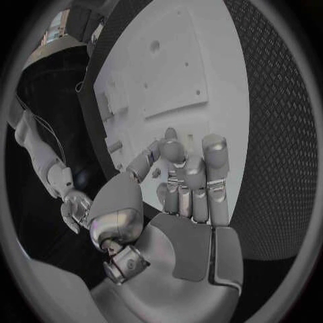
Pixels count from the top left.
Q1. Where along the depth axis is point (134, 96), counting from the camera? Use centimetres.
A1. 15.3 centimetres

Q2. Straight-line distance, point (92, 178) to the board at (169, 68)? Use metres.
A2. 1.123 metres

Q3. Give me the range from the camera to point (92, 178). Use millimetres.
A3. 840 millimetres

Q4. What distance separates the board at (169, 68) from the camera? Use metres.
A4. 0.096 metres

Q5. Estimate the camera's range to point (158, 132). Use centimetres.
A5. 15.1 centimetres

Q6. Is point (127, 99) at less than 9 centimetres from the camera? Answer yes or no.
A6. No

